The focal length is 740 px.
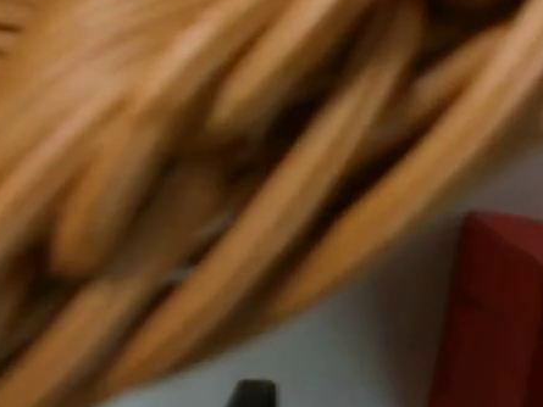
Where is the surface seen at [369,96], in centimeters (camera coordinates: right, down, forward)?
(1.1, -1.2, 8.1)

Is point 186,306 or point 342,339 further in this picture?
point 342,339

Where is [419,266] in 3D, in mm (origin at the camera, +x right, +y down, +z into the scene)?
(28, 12, 139)

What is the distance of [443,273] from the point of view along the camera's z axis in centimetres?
13.9

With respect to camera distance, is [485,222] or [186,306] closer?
[186,306]

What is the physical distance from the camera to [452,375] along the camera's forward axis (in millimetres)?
127

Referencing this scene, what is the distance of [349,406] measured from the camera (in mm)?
141

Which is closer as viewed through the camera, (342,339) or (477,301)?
(477,301)

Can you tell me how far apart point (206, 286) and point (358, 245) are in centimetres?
1.7

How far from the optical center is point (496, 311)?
0.11 m

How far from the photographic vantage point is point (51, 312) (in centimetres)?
8.3

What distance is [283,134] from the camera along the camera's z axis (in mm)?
84

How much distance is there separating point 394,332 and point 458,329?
0.051 ft

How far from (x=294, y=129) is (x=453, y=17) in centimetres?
2.2

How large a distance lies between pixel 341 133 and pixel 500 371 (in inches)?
1.77

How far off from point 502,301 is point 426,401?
0.04m

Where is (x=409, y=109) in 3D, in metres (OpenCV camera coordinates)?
(0.015, -0.010, 0.082)

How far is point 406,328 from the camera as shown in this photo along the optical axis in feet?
0.46

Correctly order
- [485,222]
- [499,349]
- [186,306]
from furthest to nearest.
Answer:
[485,222]
[499,349]
[186,306]

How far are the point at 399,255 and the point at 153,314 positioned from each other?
0.07 m

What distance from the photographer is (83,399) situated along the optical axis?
82 mm

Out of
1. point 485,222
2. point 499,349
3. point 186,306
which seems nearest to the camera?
point 186,306

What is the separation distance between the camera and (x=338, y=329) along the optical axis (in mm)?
140
